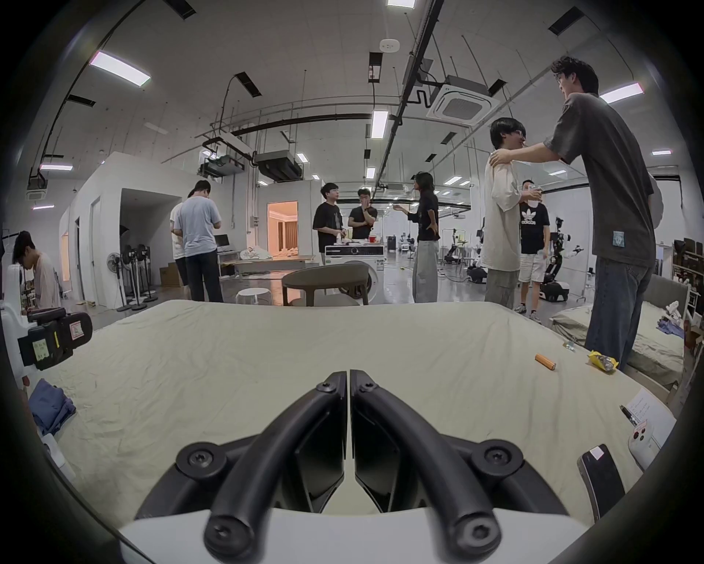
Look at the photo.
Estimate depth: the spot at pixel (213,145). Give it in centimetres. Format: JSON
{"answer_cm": 432.8}
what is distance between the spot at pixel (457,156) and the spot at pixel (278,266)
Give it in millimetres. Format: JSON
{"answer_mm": 7933}
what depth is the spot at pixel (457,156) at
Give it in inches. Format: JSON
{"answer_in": 250.7}
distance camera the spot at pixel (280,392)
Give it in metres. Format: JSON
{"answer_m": 0.391}
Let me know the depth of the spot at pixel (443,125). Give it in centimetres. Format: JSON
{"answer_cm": 555.7}
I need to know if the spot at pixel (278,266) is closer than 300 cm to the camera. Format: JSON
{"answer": true}
